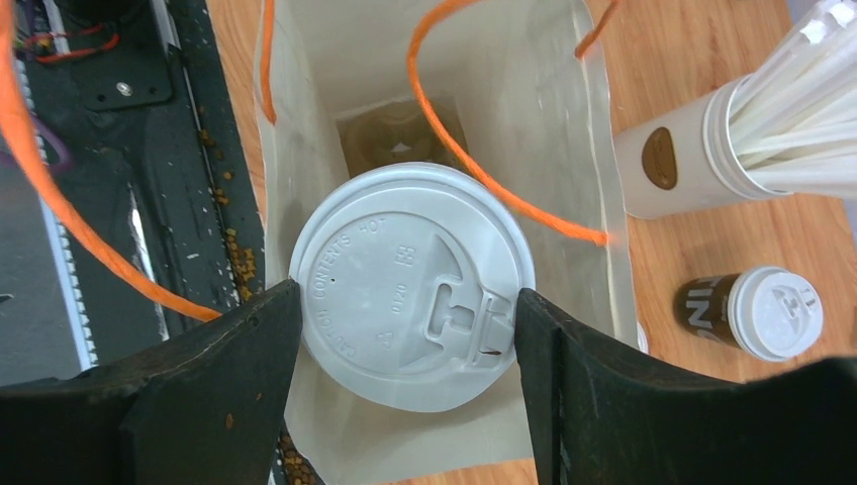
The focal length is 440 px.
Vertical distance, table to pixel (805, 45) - 0.204 m.
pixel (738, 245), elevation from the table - 0.000 m.
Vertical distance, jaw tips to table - 0.268 m.
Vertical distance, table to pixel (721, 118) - 0.148 m.
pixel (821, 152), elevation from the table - 0.180 m.
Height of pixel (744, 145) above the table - 0.146 m.
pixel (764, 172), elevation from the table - 0.152 m.
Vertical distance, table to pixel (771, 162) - 0.152 m.
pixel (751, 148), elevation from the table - 0.148 m.
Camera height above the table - 0.415 m.
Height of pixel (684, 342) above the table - 0.000 m.
